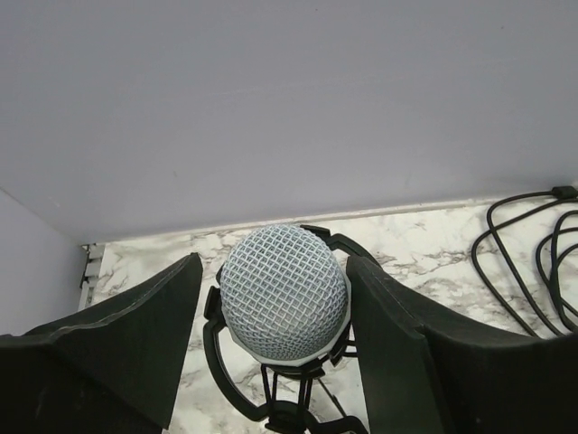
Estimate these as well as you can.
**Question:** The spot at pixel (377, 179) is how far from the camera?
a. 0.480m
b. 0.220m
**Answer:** a

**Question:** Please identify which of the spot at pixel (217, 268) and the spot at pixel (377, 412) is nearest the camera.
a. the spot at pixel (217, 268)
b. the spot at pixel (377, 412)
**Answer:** b

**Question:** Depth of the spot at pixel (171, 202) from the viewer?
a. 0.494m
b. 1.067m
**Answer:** a

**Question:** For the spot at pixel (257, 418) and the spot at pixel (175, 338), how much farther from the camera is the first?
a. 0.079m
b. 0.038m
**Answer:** b

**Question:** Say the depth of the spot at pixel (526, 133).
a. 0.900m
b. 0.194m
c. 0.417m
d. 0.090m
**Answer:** c

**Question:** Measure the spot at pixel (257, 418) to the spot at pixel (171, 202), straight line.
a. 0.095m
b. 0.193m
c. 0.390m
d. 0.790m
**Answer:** c

